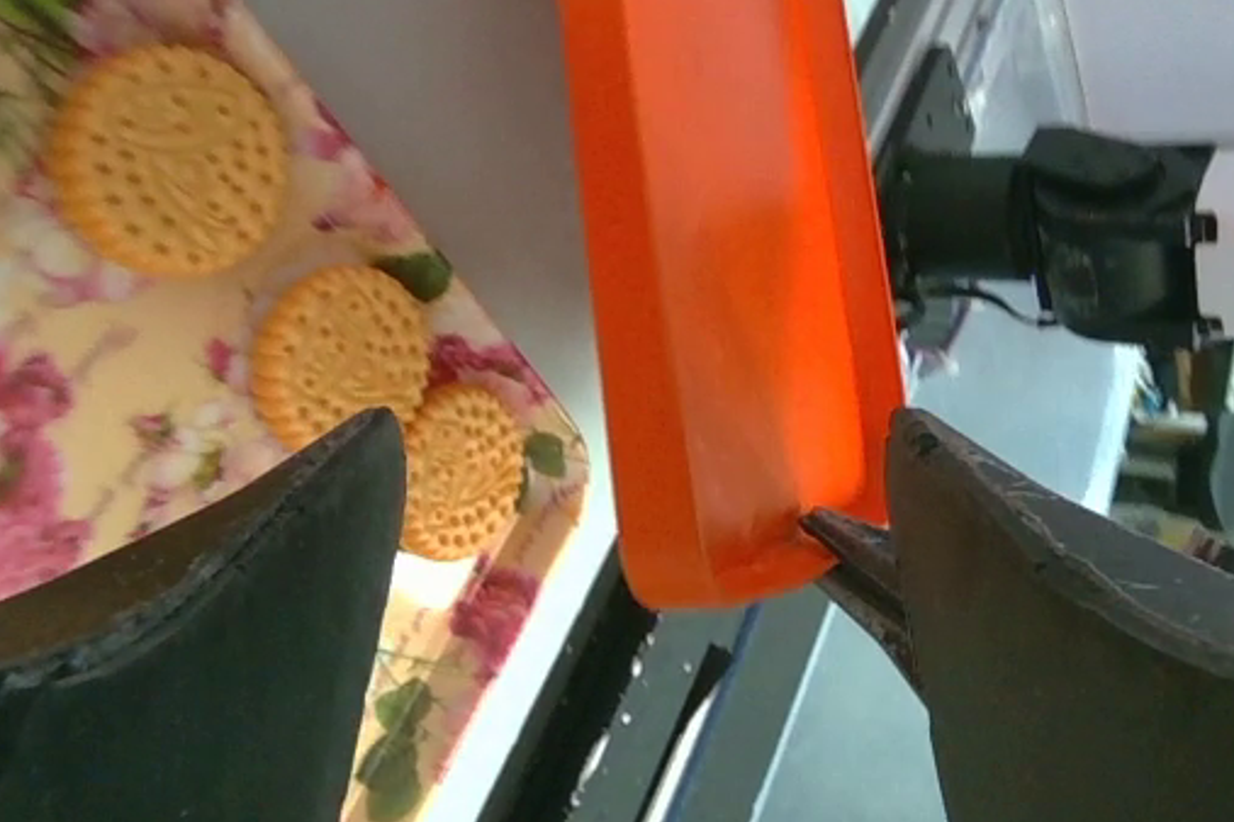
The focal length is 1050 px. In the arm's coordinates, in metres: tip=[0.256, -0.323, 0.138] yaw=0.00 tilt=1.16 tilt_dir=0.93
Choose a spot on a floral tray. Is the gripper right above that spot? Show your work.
Floral tray: pixel (64, 431)
Spot straight below the gripper: (172, 366)
Gap right in the image ≈ -0.023 m
Gap up in the image ≈ -0.011 m
Image right, in the arm's axes = (cos(yaw), sin(yaw)) = (cos(0.00), sin(0.00)) = (1.000, 0.000)
Image up, in the arm's axes = (-sin(yaw), cos(yaw)) = (0.000, 1.000)
Move = gap right × image right + gap up × image up = -0.023 × (1.000, 0.000) + (-0.011) × (0.000, 1.000) = (-0.023, -0.011) m
New position = tip + move = (0.256, -0.323) + (-0.023, -0.011) = (0.233, -0.334) m
Length of the move = √((-0.023)² + (-0.011)²) = 0.025 m
Lined up (within 0.02 m)? 0.025 ≥ 0.02, so no
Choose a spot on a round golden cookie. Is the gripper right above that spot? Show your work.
Round golden cookie: pixel (164, 144)
Spot straight below the gripper: (172, 366)
Gap right in the image ≈ -0.006 m
Gap up in the image ≈ 0.047 m
Image right, in the arm's axes = (cos(yaw), sin(yaw)) = (cos(0.00), sin(0.00)) = (1.000, 0.000)
Image up, in the arm's axes = (-sin(yaw), cos(yaw)) = (0.000, 1.000)
Move = gap right × image right + gap up × image up = -0.006 × (1.000, 0.000) + 0.047 × (0.000, 1.000) = (-0.006, 0.047) m
New position = tip + move = (0.256, -0.323) + (-0.006, 0.047) = (0.250, -0.276) m
Length of the move = √((-0.006)² + 0.047²) = 0.047 m
Lined up (within 0.02 m)? 0.047 ≥ 0.02, so no
